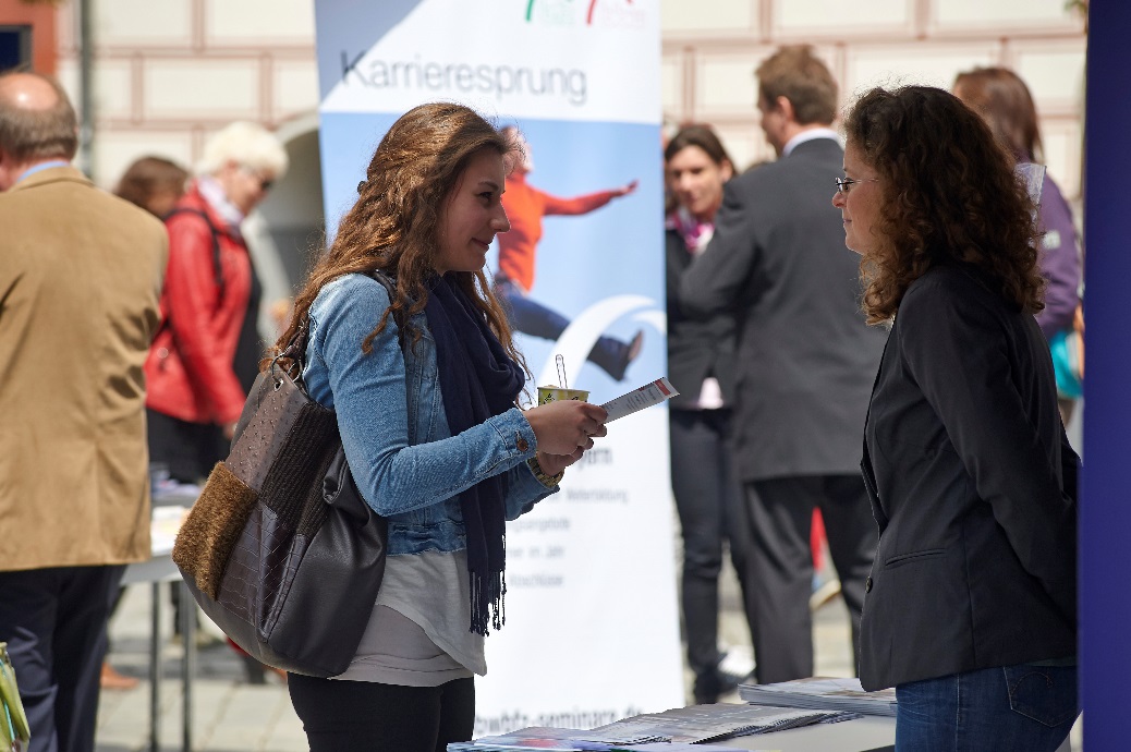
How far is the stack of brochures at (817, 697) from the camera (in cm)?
503.9
